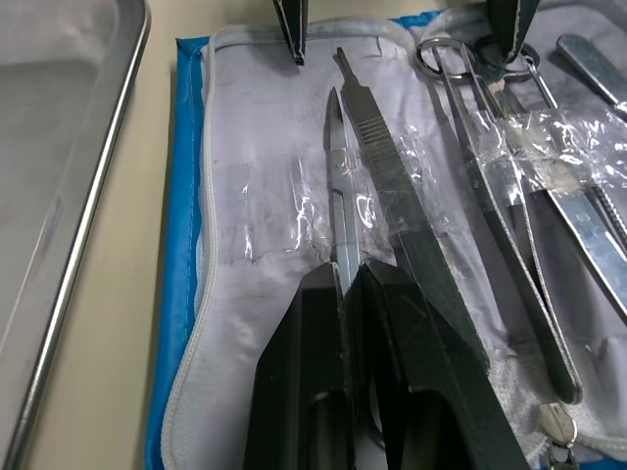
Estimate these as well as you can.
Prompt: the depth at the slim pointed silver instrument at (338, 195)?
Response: 0.120 m

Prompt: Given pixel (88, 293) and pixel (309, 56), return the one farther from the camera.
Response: pixel (309, 56)

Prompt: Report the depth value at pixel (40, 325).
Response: 0.105 m

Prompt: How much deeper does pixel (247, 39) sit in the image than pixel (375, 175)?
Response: 0.037 m

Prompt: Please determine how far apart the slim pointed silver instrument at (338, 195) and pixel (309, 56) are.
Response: 0.072 m

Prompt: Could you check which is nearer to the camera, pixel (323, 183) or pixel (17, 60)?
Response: pixel (323, 183)

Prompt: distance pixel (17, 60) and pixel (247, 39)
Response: 0.113 m

